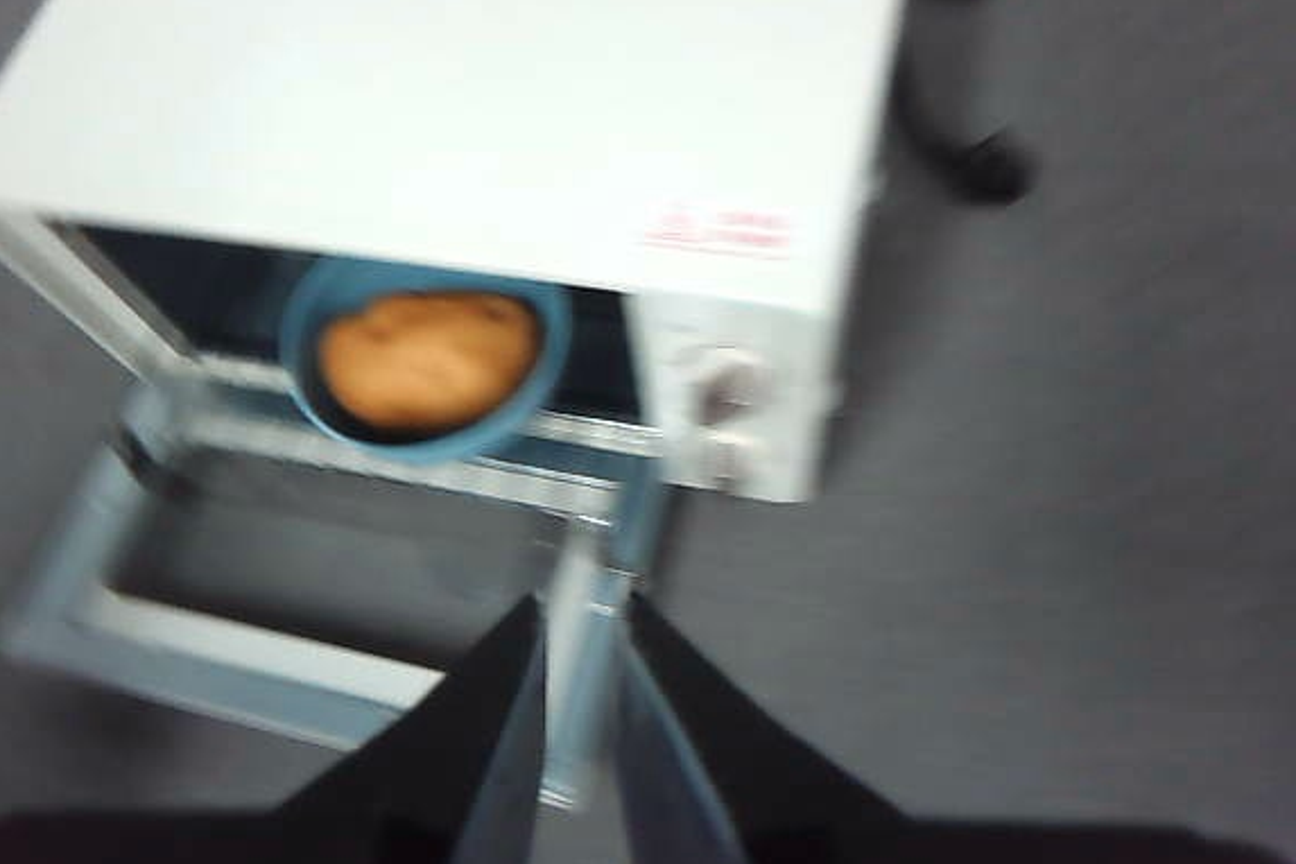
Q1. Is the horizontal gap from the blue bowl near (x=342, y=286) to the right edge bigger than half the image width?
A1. yes

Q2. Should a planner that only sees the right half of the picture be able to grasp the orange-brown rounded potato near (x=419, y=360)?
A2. no

